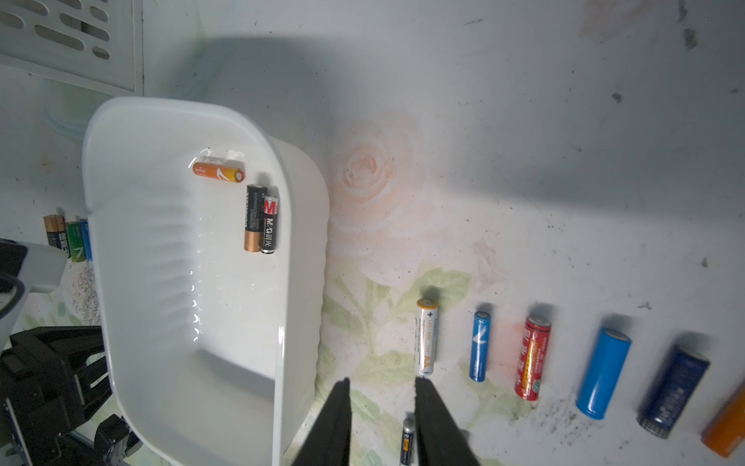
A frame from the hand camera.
(1) Which is closer to the gripper's fingertips, the blue battery seen at (614, 343) or the red battery seen at (536, 332)?
Solution: the red battery
(2) In the left-right direction, how far is the white battery seen at (425, 305) from the fingers?
Solution: right by 3.3 cm
(3) Need to align with the black-and-copper battery seen at (254, 190): what's my horizontal and vertical correction?
Solution: left by 9.2 cm; up by 3.1 cm
(4) If we only count the gripper's forward direction, how far is the white battery seen at (425, 305) from the fingertips?
Solution: about 7.7 cm
